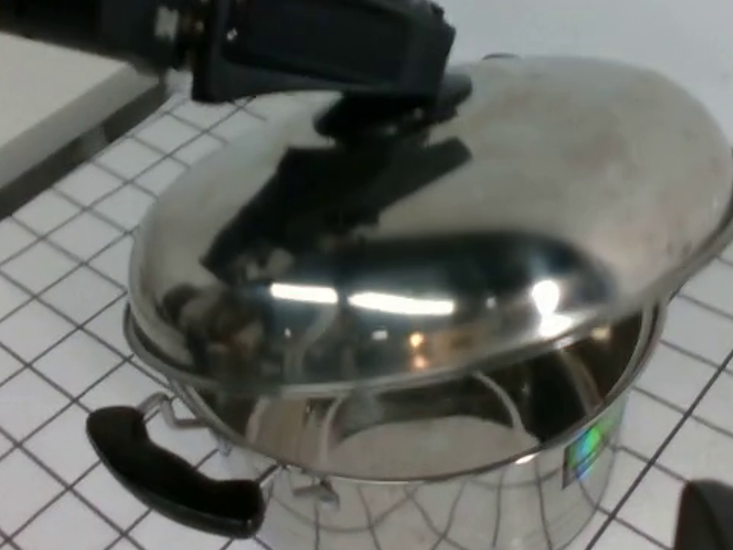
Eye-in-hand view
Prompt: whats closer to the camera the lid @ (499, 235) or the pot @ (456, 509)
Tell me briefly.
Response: The lid is closest.

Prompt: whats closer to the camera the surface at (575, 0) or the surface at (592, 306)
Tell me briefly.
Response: The surface at (592, 306) is closest.

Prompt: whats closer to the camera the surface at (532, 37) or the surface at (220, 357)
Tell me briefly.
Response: The surface at (220, 357) is closest.

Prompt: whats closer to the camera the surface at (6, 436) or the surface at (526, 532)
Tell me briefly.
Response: The surface at (526, 532) is closest.

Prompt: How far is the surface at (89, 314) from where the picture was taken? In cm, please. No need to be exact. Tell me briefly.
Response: Roughly 63 cm.

